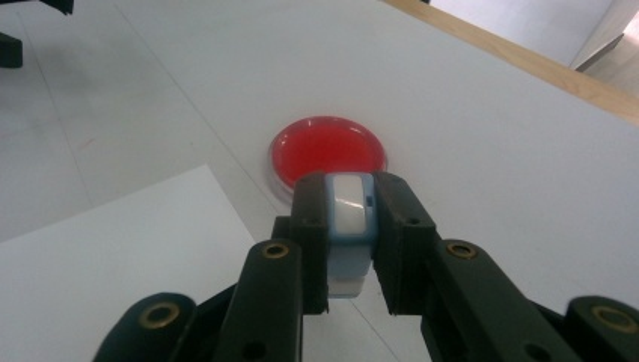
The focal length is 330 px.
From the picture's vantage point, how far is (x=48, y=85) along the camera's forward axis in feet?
0.91

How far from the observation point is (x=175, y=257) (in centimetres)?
17.9

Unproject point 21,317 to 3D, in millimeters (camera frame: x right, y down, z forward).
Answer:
(-142, 65, 155)

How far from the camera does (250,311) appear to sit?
0.06 metres

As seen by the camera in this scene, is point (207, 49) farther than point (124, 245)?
Yes

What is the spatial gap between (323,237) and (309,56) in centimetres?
28.7

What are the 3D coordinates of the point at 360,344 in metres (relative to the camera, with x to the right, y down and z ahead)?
(0.020, 0.077, 0.154)

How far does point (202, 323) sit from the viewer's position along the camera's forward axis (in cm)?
6.2

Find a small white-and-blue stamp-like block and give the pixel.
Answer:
(347, 216)

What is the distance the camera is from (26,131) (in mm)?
239

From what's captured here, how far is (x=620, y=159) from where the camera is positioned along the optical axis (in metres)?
0.25

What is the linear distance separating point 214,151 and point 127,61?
0.16m

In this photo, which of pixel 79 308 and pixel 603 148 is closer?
pixel 79 308

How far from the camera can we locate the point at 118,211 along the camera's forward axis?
19.7cm

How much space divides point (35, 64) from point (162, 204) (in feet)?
0.72

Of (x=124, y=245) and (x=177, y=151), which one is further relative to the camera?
(x=177, y=151)

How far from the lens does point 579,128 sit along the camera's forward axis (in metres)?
0.27

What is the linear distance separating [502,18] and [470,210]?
150.3 centimetres
